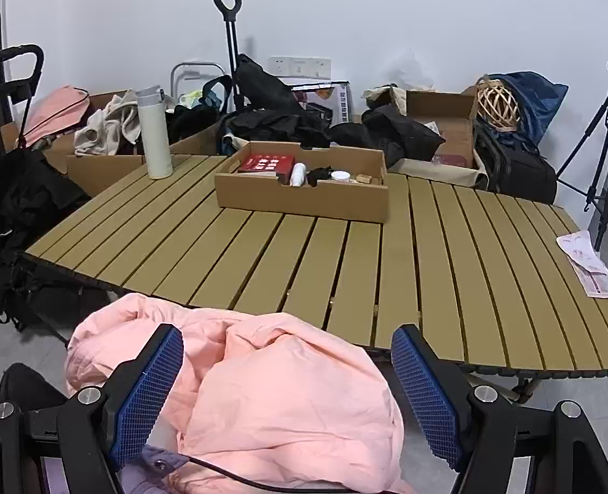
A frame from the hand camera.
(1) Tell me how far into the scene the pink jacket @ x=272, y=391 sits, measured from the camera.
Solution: 25.3 cm.
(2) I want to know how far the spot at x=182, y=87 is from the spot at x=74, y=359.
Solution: 136.9 cm.
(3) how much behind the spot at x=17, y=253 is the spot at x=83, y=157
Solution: 19.1 cm.
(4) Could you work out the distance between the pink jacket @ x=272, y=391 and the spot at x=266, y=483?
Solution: 7.9 cm.
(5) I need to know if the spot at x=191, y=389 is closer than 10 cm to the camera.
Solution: No.
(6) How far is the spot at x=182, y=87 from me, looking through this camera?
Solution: 130.6 cm.
